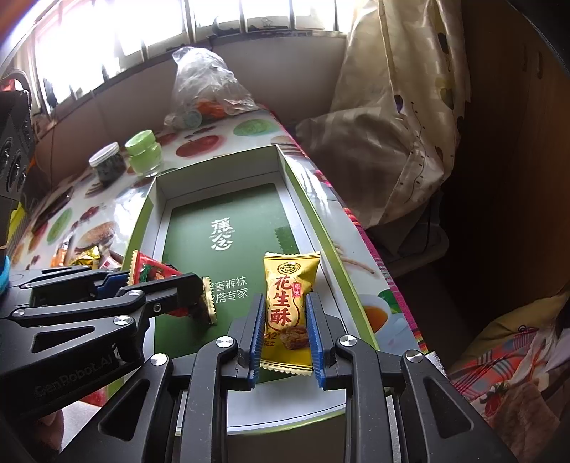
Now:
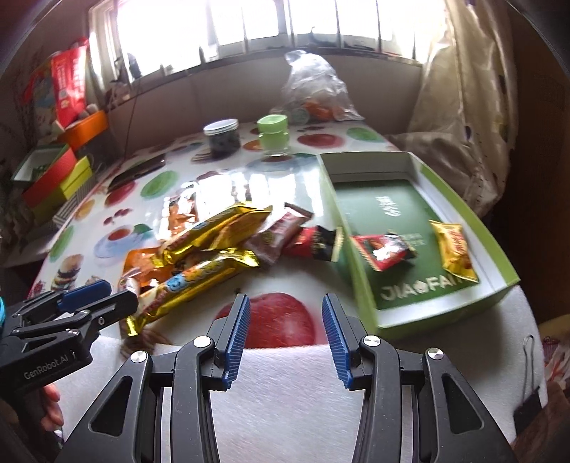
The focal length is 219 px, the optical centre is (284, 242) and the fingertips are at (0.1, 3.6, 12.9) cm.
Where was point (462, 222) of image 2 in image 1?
[321, 251]
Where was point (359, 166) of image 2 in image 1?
[209, 179]
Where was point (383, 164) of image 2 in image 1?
[245, 168]
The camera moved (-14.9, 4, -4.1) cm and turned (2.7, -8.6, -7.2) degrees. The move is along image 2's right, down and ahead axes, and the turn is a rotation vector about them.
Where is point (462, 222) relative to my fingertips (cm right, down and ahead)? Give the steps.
In image 1: (321, 251)
Lens distortion: too large to triangulate
Estimated depth ≈ 18.0 cm
Right of the camera ≈ 19.5 cm
Down from the camera ≈ -2.2 cm
From the fingertips = (right, down, depth) - fingertips = (19.5, -2.2, 18.0) - (0.1, 3.6, 12.9) = (19.4, -5.8, 5.1) cm
Between the fingers? no
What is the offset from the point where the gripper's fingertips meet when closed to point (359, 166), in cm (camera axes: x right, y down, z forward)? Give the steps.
In image 1: (209, 179)
Lens distortion: too large to triangulate
Estimated depth ≈ 28.9 cm
Right of the camera ≈ 10.9 cm
Down from the camera ≈ -10.8 cm
From the fingertips = (right, down, depth) - fingertips = (10.9, -10.8, 28.9) - (0.1, 3.6, 12.9) = (10.8, -14.4, 16.0) cm
Between the fingers? no
